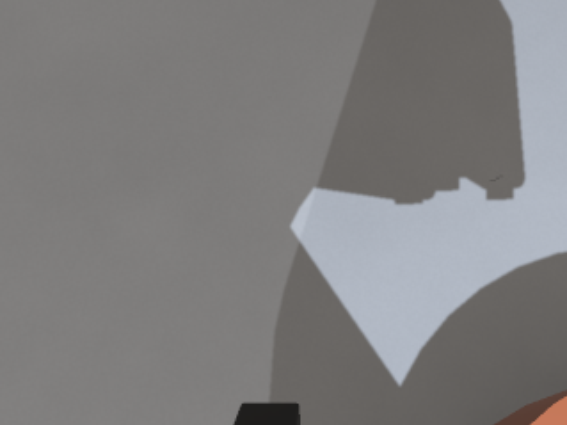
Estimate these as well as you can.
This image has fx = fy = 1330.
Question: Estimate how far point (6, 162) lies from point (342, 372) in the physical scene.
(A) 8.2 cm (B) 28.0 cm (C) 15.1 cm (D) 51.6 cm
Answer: (A) 8.2 cm

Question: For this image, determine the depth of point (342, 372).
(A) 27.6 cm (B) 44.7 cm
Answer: (A) 27.6 cm

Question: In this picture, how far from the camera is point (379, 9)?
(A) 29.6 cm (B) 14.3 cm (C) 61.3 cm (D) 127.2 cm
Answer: (A) 29.6 cm

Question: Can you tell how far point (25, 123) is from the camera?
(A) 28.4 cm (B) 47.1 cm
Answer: (A) 28.4 cm

